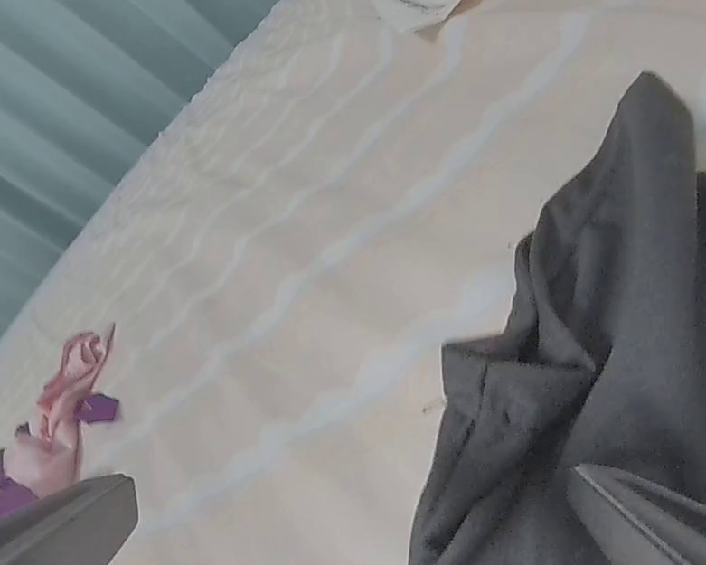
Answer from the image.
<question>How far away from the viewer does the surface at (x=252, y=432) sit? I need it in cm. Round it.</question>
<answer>Close to 22 cm.</answer>
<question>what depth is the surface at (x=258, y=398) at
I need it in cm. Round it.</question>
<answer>23 cm from the camera.</answer>
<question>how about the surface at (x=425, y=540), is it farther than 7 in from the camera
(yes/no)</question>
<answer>No.</answer>
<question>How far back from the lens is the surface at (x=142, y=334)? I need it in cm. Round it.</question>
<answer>The surface at (x=142, y=334) sits about 38 cm away.</answer>
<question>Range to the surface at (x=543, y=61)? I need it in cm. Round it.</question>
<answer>Estimated at 20 cm.</answer>
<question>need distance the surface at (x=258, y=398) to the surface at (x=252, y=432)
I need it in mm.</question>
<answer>Close to 17 mm.</answer>
